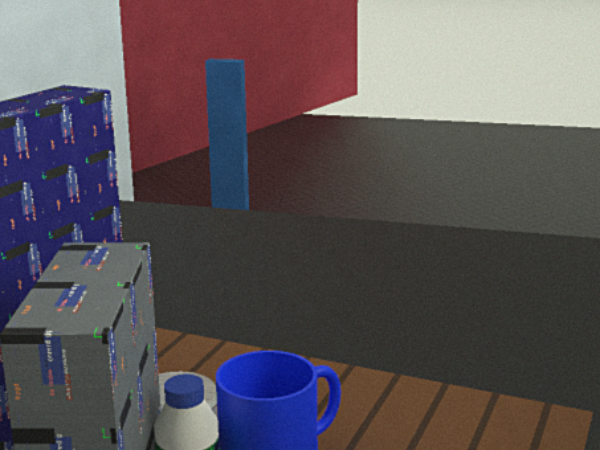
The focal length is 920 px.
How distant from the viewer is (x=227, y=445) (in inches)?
29.34

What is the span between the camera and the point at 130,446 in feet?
2.079

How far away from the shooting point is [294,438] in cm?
73.4

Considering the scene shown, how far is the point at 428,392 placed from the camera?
90.9cm

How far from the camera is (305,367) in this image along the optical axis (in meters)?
0.774

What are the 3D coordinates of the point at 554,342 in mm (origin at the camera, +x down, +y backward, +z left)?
(127, -1008, -275)

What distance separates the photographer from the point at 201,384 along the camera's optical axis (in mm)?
703

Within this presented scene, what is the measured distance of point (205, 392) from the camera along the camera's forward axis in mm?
843

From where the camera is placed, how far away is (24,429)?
0.588m

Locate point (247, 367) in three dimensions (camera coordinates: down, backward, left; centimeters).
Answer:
(12.1, -78.9, 4.5)

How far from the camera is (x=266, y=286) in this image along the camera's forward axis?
1156mm
